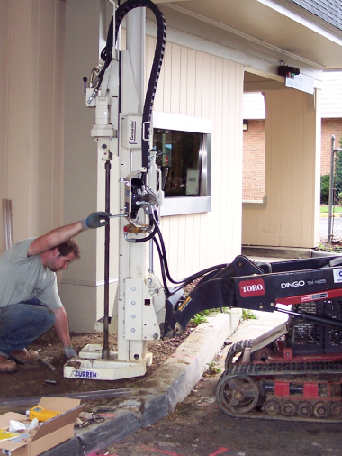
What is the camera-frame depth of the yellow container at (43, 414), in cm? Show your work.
Edges: (26, 413), (61, 413)
Real span parallel to the image plane: about 22.6 cm
Apparent span = 61 - 26 = 35 px
Focal length: about 670 px
Distance = focal length * real span / apparent span = 670 * 22.6 / 35 = 432.6 cm
